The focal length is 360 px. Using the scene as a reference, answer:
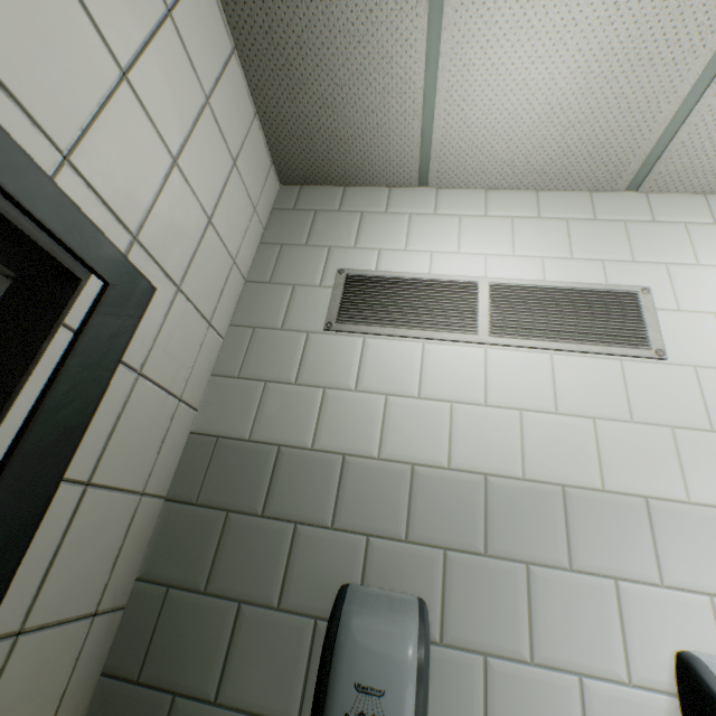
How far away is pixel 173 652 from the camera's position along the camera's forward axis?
1.10 meters

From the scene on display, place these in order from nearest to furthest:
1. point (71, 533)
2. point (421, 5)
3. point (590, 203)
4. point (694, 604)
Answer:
point (71, 533), point (694, 604), point (421, 5), point (590, 203)

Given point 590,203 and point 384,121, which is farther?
point 590,203

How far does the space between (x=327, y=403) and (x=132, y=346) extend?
69 centimetres

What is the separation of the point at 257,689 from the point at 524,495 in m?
1.00

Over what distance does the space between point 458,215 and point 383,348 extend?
84cm

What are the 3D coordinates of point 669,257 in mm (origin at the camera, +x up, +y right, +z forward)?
(438, 1362, 1564)

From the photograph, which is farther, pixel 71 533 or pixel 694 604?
pixel 694 604

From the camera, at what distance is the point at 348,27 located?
135 centimetres

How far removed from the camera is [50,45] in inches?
30.8

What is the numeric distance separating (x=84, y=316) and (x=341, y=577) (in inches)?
41.8

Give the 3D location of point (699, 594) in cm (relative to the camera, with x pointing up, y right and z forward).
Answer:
(-69, 99, 104)

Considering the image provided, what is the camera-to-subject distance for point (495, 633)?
1042 mm

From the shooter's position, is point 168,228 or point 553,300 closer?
point 168,228

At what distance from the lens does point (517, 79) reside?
142 centimetres

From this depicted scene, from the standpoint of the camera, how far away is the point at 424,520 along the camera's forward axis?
1192 millimetres

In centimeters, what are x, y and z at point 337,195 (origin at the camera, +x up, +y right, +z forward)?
(89, -11, 195)

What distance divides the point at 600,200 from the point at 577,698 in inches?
76.9

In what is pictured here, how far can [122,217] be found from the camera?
1.01 metres

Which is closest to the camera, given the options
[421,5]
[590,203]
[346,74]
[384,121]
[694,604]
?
[694,604]

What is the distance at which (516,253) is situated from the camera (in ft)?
5.43

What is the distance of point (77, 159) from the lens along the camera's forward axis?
87 cm

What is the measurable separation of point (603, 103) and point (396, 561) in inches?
75.1
